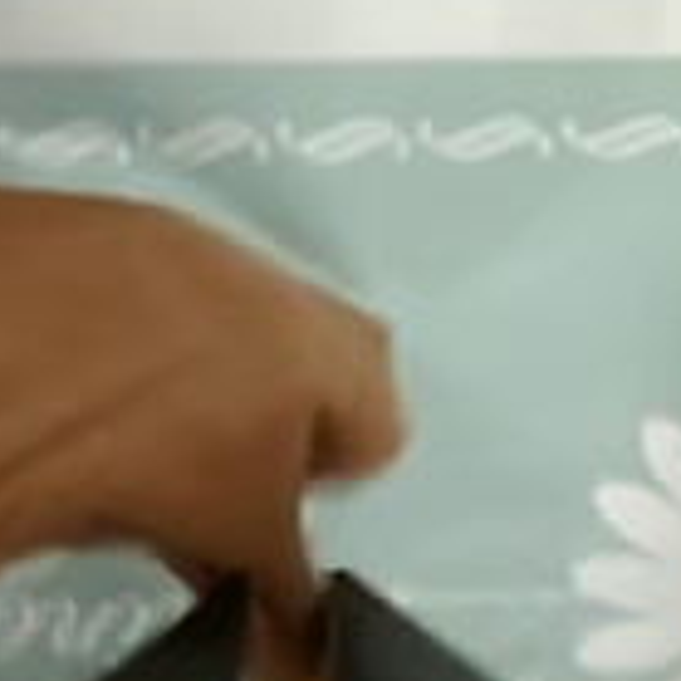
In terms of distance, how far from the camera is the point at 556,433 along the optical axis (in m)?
0.297

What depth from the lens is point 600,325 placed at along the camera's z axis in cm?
29.4

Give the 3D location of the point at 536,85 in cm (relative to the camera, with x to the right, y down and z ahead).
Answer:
(4.9, -6.4, 29.0)

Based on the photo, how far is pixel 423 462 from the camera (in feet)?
0.978

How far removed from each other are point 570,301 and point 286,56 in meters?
0.096

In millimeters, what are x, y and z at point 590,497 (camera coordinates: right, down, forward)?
(66, 41, 298)

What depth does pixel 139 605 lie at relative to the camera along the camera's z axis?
303 mm

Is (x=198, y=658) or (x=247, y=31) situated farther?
(x=247, y=31)

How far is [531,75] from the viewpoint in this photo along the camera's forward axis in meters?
0.290

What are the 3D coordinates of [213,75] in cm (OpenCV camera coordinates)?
(-3.3, -6.7, 28.8)

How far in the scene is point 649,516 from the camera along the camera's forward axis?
299 millimetres

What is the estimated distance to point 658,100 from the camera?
29.1cm

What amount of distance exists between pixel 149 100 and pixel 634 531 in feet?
0.556

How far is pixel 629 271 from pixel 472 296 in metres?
0.040

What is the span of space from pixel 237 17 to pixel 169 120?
0.031 metres

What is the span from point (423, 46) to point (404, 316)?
0.068m

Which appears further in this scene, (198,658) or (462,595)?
(462,595)

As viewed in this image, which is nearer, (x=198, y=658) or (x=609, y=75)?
(x=198, y=658)

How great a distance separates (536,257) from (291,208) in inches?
2.53

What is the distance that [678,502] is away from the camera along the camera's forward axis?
299 mm

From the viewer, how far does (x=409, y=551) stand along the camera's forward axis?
30.0 centimetres
